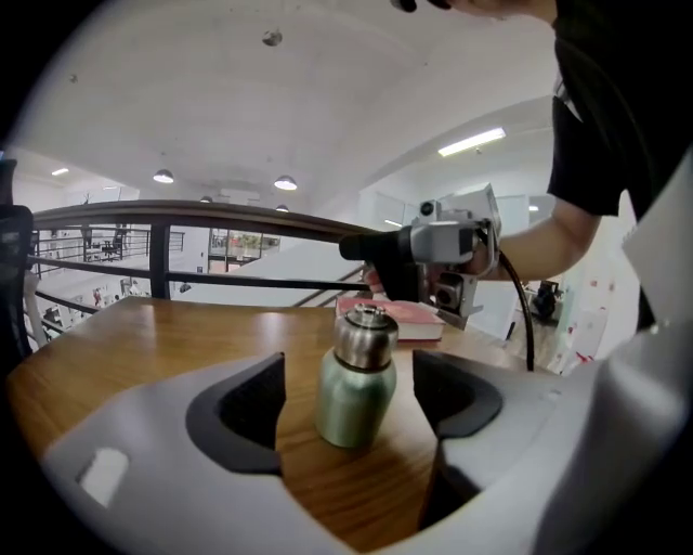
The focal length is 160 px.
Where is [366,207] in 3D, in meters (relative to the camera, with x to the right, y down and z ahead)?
(0.348, -1.454, 3.266)

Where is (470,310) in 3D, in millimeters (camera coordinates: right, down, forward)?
(140, 40, 162)

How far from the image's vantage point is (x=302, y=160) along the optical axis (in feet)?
12.707

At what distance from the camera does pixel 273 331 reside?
0.325m

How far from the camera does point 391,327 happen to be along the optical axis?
0.389ft

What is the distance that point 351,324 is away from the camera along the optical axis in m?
0.119

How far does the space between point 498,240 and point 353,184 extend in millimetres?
3111

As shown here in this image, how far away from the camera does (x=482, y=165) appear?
2.186 metres

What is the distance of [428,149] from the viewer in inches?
53.59

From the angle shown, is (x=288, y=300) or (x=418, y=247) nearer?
(x=418, y=247)

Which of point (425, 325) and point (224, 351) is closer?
point (224, 351)

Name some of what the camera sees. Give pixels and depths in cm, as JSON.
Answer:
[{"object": "silver lid", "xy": [366, 337], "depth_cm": 10.9}]

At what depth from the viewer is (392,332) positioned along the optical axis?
11.6cm

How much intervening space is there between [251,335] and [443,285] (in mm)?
342

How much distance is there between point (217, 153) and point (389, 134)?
4620 mm

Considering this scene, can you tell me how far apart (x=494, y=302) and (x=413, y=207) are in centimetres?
288.7

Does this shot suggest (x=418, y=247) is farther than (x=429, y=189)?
No

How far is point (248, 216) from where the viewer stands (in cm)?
42.4
